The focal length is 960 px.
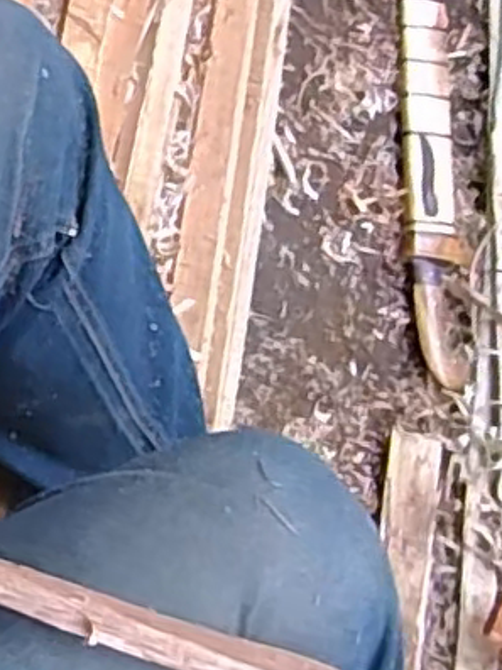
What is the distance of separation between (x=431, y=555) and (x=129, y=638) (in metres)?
0.753

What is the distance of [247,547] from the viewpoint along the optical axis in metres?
0.331

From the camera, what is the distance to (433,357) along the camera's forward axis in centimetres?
105.9

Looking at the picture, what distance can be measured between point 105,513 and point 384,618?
110 mm

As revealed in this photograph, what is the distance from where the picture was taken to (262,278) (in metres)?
0.970

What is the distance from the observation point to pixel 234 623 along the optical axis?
321mm

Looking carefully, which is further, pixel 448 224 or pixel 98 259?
pixel 448 224

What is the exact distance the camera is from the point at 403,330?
1062mm

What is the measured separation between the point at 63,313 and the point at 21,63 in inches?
5.23

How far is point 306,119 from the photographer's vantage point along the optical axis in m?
1.037

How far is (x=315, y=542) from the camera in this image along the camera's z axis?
343 millimetres

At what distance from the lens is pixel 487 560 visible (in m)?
0.989

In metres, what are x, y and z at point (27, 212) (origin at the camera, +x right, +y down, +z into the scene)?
(-0.106, -0.059, 0.446)

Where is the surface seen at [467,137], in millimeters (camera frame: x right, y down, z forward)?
(252, -232, 1138)

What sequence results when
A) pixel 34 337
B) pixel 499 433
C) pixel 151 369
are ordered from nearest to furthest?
pixel 34 337, pixel 151 369, pixel 499 433

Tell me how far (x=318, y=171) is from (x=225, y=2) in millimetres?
269

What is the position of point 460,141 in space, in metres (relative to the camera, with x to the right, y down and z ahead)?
(0.244, -0.229, 1.140)

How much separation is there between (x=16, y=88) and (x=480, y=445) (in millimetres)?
711

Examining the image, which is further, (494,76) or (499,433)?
(494,76)

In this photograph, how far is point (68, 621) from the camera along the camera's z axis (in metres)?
0.299

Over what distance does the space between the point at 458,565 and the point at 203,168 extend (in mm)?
493

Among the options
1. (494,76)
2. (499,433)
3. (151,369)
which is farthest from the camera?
(494,76)
